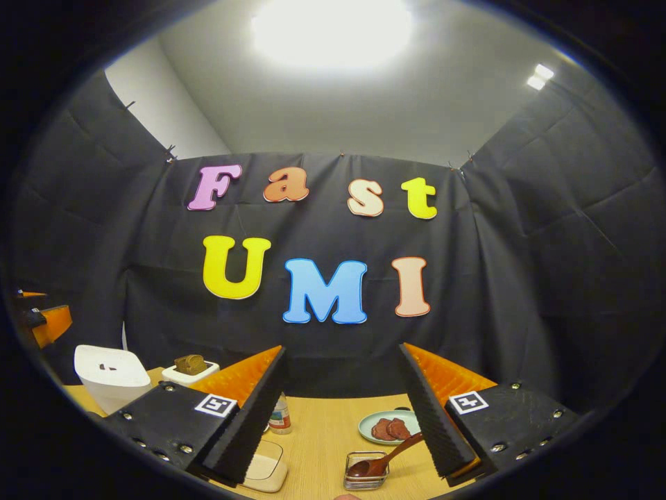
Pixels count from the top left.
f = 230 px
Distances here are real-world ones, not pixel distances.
How much is the distance from the point at (302, 180) to the point at (243, 129)? Approx. 2355 mm.
What's the range from the camera to the point at (319, 182)? Approx. 1106 mm.
How far away from the viewer does the point at (359, 183) sit? Approx. 1123 mm.
Find the depth of the point at (243, 129). Approx. 2510 mm.
Tell me the distance between the camera and the point at (510, 207). Approx. 799 mm.
Which is farther away in this picture, the point at (302, 180) or the point at (336, 136)? The point at (336, 136).
